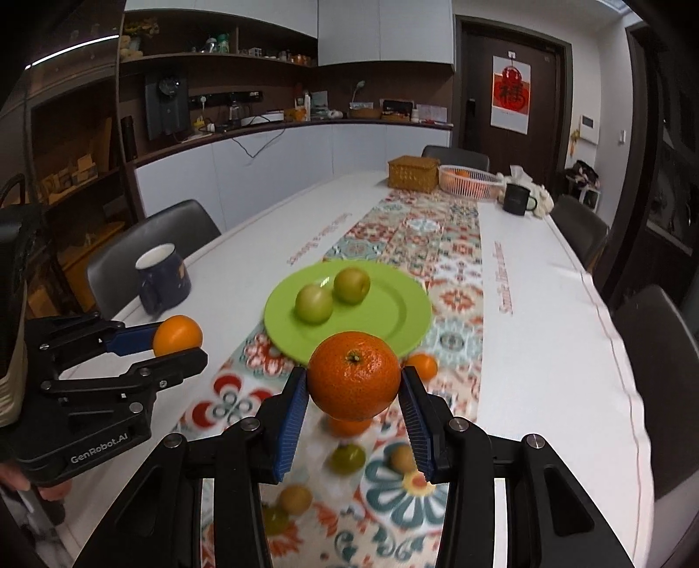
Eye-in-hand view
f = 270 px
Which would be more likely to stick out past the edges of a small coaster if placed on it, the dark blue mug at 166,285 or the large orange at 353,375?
the dark blue mug
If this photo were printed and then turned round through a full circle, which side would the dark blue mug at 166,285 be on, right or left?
left
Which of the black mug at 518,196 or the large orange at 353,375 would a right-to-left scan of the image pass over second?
the large orange
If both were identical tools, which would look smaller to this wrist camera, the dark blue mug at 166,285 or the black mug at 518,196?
the black mug
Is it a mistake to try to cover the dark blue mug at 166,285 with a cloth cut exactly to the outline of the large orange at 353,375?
yes
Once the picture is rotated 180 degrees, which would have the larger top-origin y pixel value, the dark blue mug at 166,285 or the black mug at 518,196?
the black mug
